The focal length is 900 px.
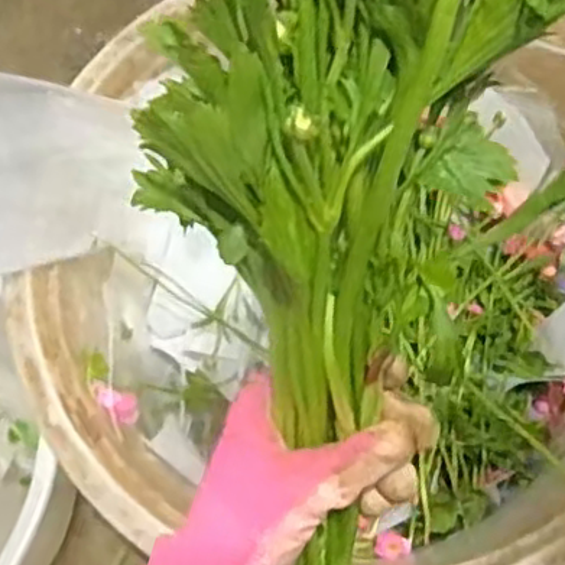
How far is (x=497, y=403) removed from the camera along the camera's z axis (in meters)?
1.187

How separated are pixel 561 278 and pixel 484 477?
285 mm

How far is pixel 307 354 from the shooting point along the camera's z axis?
35.0cm

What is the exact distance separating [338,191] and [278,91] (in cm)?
4.1

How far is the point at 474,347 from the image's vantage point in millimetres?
1202

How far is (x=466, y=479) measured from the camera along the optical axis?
118.7cm

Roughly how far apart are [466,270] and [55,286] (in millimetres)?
525

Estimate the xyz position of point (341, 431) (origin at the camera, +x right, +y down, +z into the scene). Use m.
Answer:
(0.024, 0.059, 0.363)

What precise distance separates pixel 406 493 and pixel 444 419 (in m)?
0.839

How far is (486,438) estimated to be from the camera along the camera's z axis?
1.187 meters

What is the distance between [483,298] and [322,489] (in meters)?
0.874

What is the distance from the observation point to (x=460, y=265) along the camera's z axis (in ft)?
3.887

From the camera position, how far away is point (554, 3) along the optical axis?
0.978 feet

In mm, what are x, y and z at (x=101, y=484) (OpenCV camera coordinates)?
(-167, 188, 865)

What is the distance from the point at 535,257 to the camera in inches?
46.32

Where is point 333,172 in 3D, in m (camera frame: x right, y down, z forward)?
(0.018, -0.039, 0.318)

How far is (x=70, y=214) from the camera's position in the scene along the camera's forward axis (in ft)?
3.238
